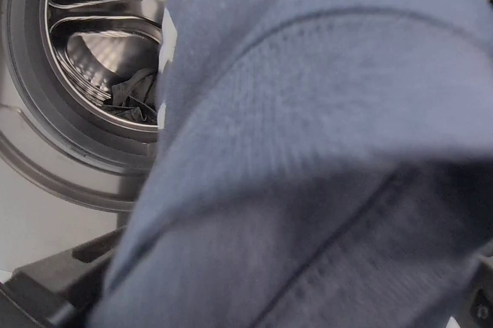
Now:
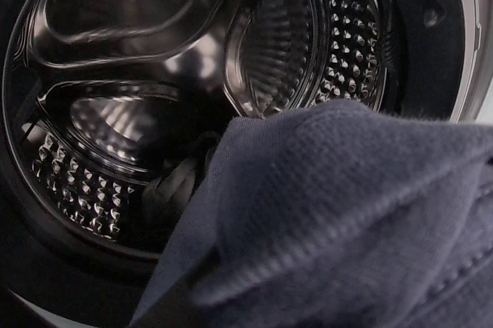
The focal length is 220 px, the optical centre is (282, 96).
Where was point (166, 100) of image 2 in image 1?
[138, 35]
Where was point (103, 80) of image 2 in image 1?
[95, 16]
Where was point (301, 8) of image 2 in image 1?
out of view
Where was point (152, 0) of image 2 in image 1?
out of view
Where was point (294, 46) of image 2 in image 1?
hidden
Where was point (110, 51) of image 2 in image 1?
out of view
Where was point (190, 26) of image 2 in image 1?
out of view
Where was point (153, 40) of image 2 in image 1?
out of view
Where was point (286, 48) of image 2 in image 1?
hidden
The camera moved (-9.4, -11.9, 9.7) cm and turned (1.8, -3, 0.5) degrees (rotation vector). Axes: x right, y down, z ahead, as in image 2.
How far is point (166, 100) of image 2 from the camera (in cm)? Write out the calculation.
Match in image 1: (138, 35)
Lens distortion: too large to triangulate
Depth by eye ~ 32.1 cm
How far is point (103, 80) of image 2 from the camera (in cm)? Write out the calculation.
Match in image 1: (95, 16)
Lens distortion: too large to triangulate
Depth by eye ~ 25.9 cm
